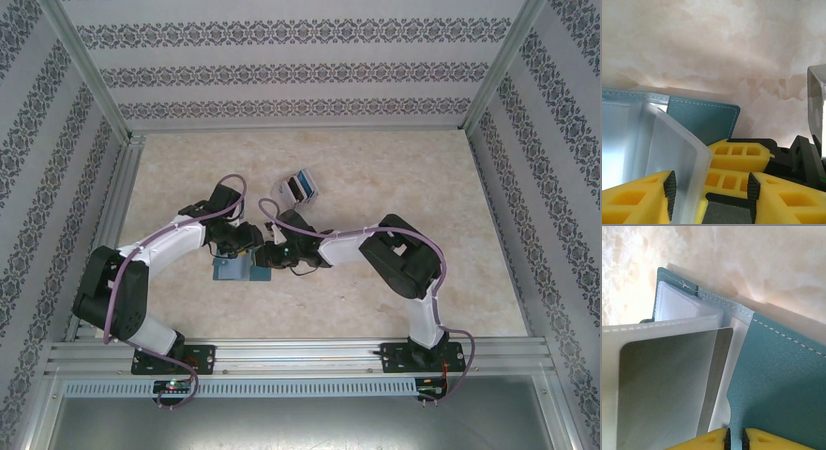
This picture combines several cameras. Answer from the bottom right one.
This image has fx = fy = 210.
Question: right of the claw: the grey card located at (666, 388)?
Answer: no

